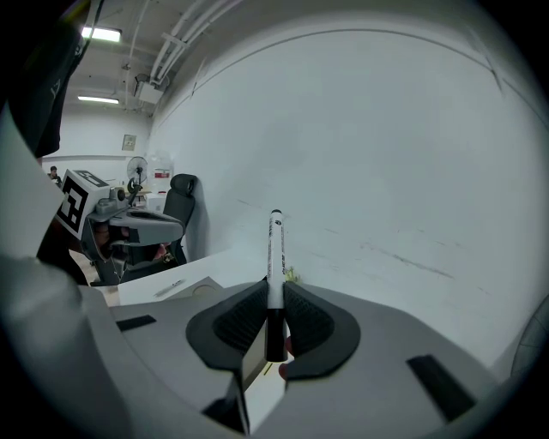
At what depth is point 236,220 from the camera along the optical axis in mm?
733

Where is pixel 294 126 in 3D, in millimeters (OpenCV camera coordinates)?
(81, -404, 492)

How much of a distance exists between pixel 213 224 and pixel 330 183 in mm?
804

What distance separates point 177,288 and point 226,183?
611mm

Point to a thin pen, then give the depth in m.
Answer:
(169, 288), 0.378 m

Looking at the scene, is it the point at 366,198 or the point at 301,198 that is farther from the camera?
the point at 301,198

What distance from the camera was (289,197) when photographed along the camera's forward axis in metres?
0.54

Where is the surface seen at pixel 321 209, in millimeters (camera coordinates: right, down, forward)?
(171, -34, 472)

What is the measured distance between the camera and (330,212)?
1.487 feet

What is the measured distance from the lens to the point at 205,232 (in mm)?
957

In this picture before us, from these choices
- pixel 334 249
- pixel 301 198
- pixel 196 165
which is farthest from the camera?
pixel 196 165

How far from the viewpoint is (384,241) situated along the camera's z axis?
14.14 inches

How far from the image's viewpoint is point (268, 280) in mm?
106

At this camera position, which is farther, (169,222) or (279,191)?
(279,191)

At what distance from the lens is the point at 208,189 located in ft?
2.87

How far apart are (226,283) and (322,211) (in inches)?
19.86

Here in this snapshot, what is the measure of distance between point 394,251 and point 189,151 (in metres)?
1.65

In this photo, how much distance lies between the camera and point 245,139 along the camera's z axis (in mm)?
642
